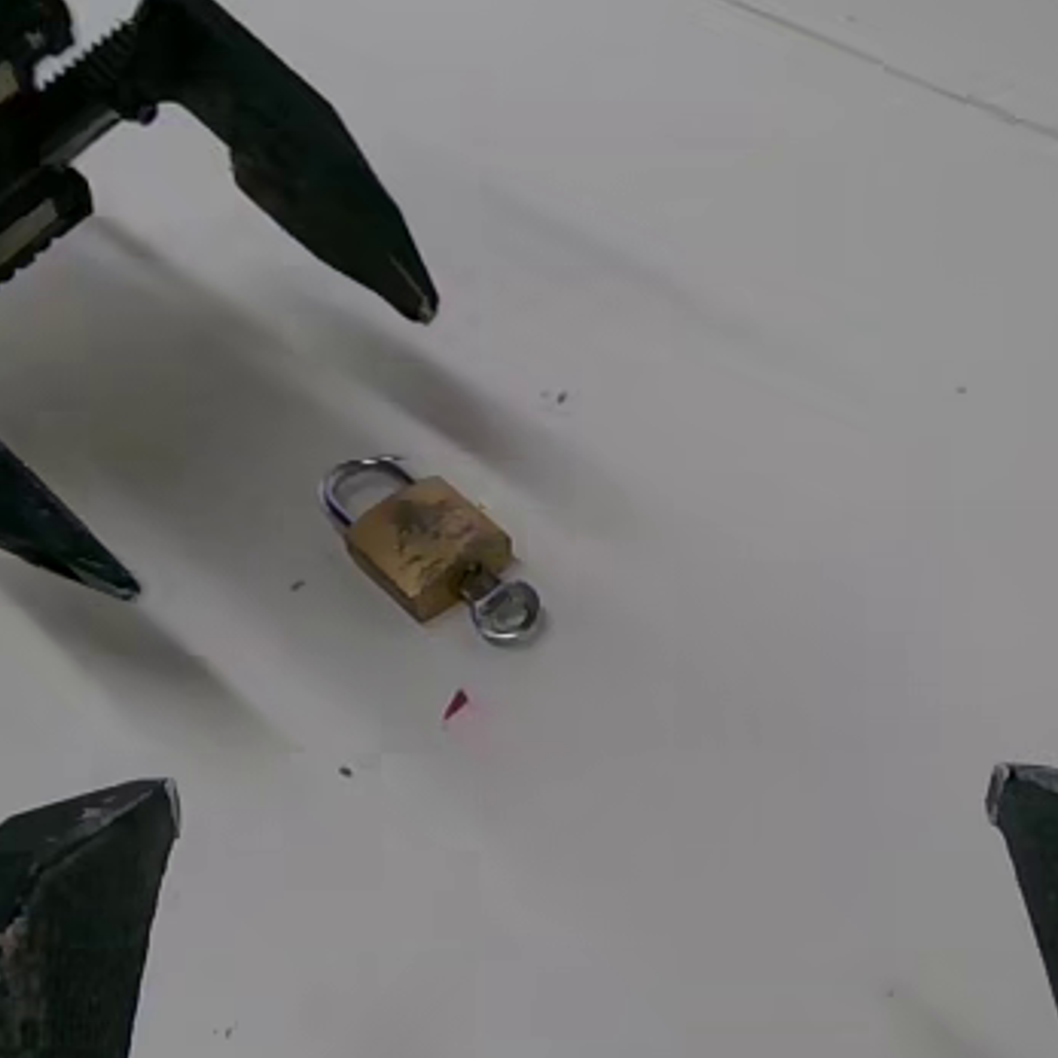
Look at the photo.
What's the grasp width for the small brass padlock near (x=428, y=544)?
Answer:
approximately 0.9 in
